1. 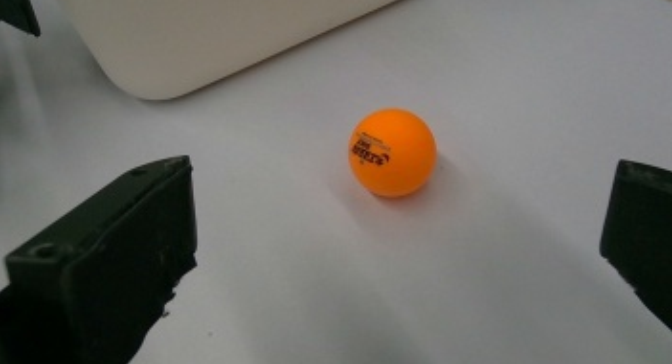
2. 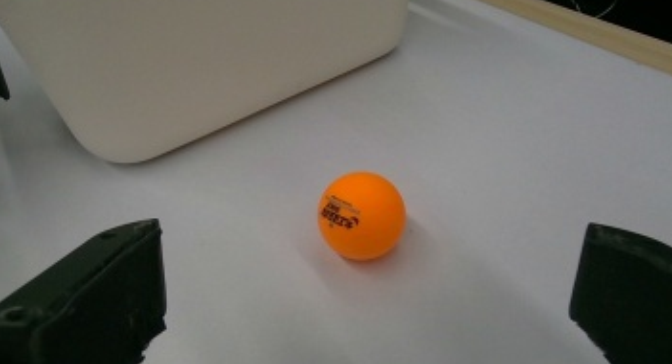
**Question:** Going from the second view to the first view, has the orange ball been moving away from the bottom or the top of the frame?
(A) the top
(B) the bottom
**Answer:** (B) the bottom

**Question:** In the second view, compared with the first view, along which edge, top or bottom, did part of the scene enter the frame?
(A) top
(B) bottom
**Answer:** (A) top

